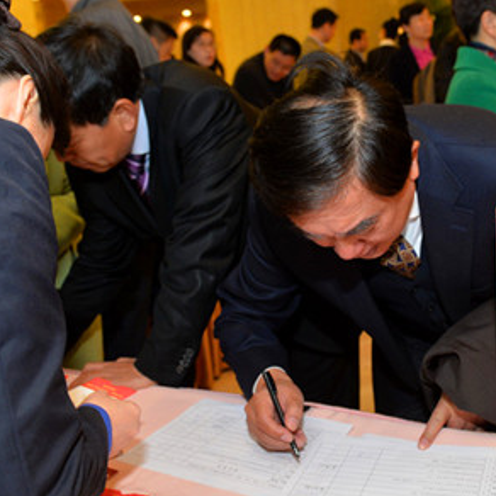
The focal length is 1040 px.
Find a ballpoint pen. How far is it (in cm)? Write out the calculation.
Location: (279, 410)
Edge pixels: (264, 371), (299, 461)
Size in the image = √((299 - 264)² + (461 - 371)²) = 97 px
Physical size ≈ 14.5 cm
Distance from the camera = focal length × physical size / size in the image = 1040 × 14.5 / 97 = 155.5 cm
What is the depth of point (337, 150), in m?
1.375
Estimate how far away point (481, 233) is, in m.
1.600
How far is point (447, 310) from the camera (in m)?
1.643
